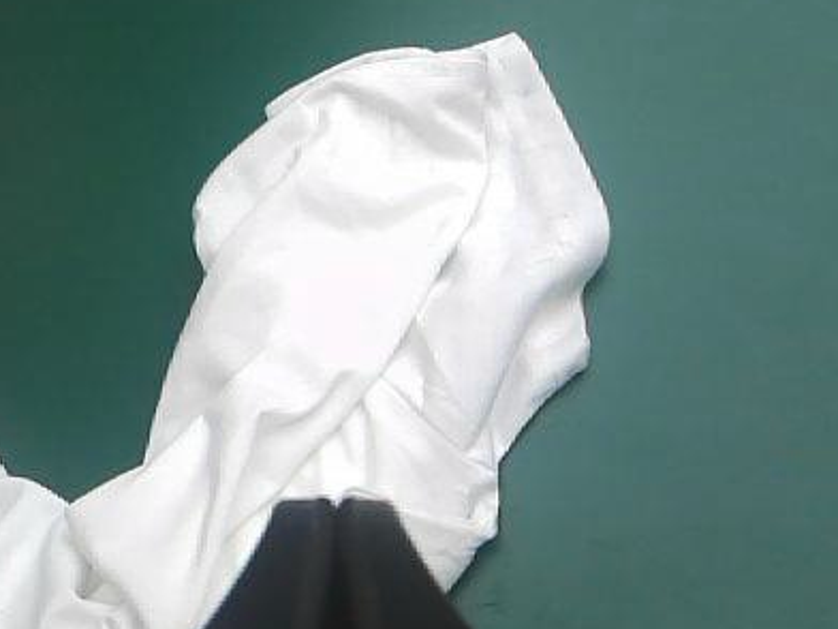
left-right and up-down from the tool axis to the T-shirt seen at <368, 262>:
Right: 16 mm and down: 65 mm.
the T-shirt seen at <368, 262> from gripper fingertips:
310 mm.
